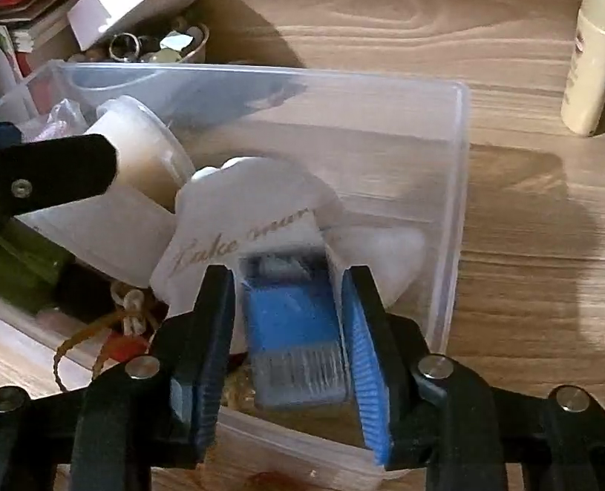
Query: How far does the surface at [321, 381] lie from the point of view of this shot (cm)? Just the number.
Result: 11.1
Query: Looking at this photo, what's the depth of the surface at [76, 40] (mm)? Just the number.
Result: 287
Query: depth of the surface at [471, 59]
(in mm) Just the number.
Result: 295
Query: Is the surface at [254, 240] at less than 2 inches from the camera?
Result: No.
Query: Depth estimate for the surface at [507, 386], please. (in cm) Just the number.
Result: 17.0
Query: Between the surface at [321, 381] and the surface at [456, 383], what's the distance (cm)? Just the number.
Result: 4.2
